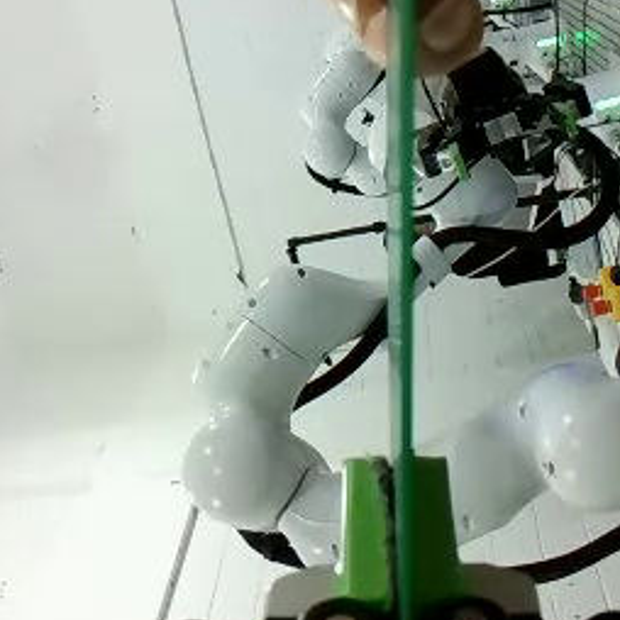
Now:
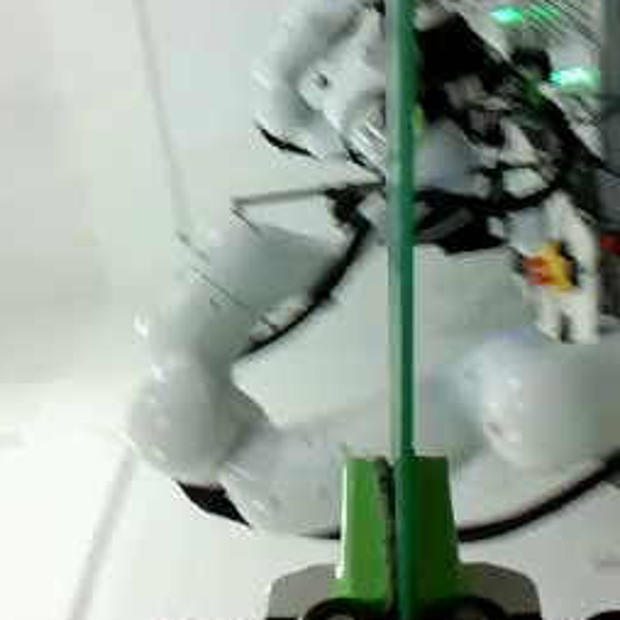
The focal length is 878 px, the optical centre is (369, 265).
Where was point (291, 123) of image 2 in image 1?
[339, 161]
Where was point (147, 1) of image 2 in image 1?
[192, 45]
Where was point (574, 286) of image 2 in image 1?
out of view
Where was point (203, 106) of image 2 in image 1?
[254, 146]
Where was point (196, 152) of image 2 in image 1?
[249, 193]
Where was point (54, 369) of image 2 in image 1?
[117, 415]
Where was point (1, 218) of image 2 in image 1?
[57, 266]
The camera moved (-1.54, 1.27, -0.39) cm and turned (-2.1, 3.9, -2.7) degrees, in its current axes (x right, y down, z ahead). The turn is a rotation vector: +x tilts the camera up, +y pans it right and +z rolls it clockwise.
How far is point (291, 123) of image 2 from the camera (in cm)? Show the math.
In image 1: (339, 161)
Lens distortion: small
Corrected for the turn = (339, 161) rotated by (2.1, -3.9, 2.7) degrees = (284, 125)
Disparity in x = 284 - 291 = -7 px, too small to triangulate
Depth by eye ~ 195.3 cm
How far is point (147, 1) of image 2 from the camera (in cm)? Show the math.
In image 1: (192, 45)
Lens distortion: too large to triangulate
Depth by eye ~ 480.4 cm
